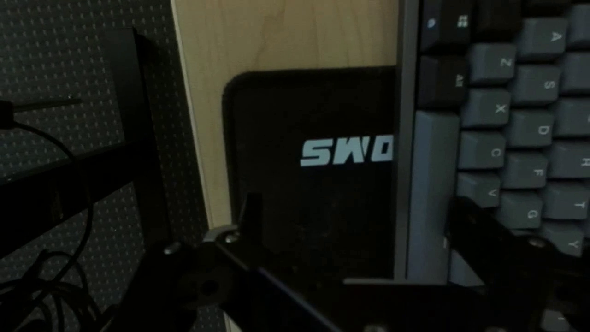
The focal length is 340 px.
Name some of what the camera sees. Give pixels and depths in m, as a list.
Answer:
- space bar (430, 184): 0.154 m

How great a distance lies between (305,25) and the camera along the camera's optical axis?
0.164m

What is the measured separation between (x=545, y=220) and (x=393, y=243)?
7.0cm

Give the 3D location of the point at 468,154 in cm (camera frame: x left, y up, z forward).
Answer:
(-7.7, 0.6, 15.1)

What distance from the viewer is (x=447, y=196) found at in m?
0.154

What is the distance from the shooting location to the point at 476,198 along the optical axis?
15.3 centimetres

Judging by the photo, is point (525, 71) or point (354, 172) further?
point (354, 172)

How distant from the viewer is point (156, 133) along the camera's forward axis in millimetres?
927

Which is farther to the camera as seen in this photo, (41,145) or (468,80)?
(41,145)

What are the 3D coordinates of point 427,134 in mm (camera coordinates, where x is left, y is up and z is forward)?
(-59, 15, 150)

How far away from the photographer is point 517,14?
138 mm

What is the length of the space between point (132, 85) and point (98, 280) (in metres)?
0.587

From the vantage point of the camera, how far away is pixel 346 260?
0.618ft

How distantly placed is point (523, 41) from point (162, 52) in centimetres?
91.0

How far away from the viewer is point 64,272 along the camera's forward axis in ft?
1.314

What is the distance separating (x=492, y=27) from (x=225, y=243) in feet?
0.443

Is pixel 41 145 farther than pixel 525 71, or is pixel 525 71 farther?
pixel 41 145

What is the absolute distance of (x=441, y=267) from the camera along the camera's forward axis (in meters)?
0.161
